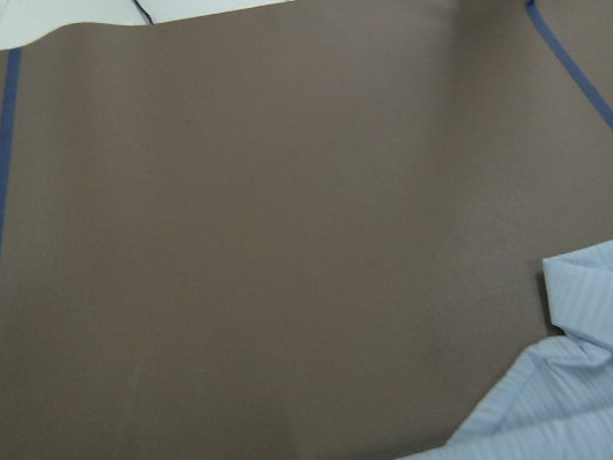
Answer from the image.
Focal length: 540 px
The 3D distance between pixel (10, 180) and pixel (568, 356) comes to 33.9 cm.
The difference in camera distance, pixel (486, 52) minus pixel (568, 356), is 13.4 cm.
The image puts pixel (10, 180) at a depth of 34.6 cm.
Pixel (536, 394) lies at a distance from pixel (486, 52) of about 25.5 cm.
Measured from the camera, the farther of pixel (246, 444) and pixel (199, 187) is pixel (199, 187).
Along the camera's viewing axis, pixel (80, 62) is 40.2 cm out.
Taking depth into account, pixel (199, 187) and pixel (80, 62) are 15.5 cm apart.
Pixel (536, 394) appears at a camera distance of 25.3 cm.
